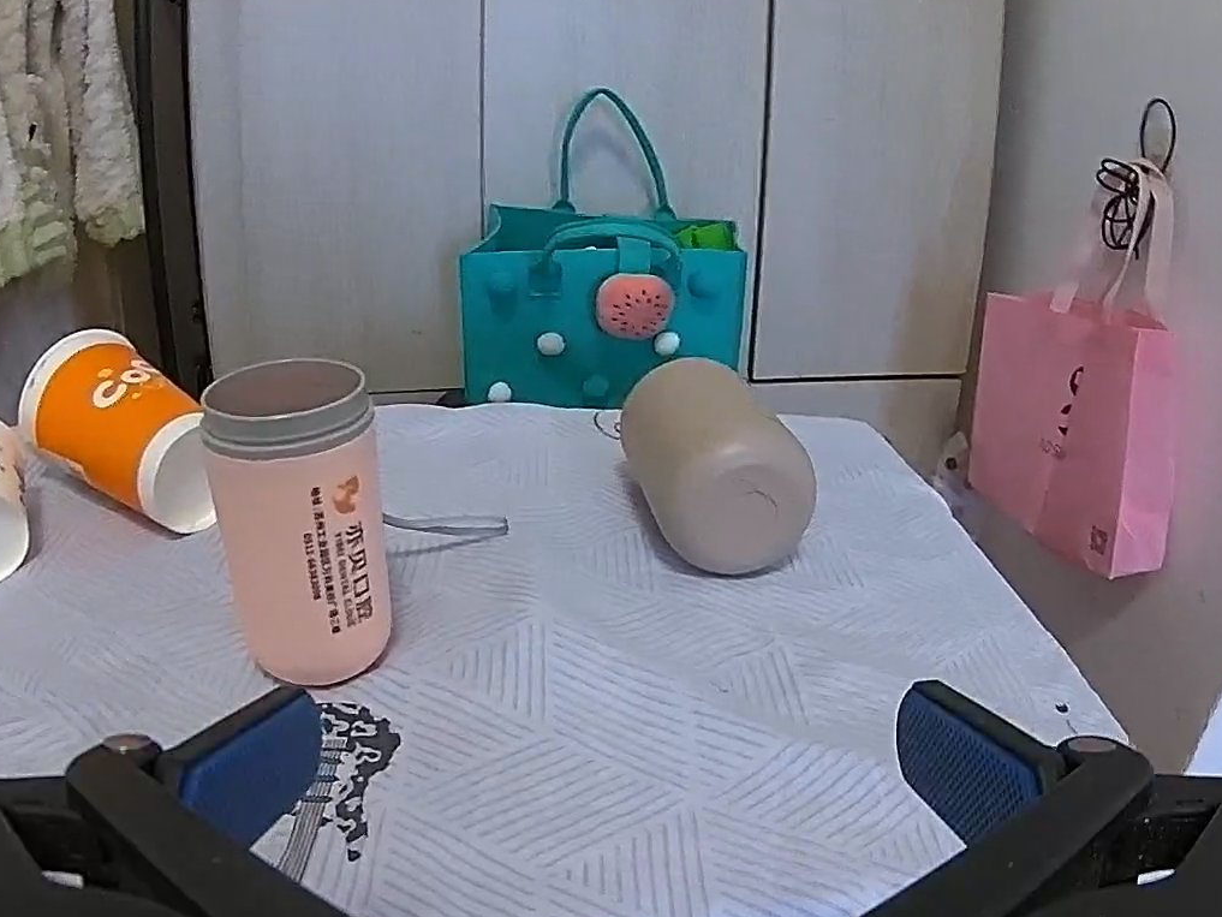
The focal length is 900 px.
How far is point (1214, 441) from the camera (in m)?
0.748
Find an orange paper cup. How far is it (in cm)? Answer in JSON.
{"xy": [94, 404], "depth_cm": 41.8}
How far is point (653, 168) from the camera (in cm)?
101.7
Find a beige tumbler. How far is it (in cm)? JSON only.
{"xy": [728, 486], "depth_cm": 39.2}
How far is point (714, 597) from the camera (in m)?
0.401
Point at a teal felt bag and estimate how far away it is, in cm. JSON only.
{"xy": [568, 301], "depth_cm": 91.6}
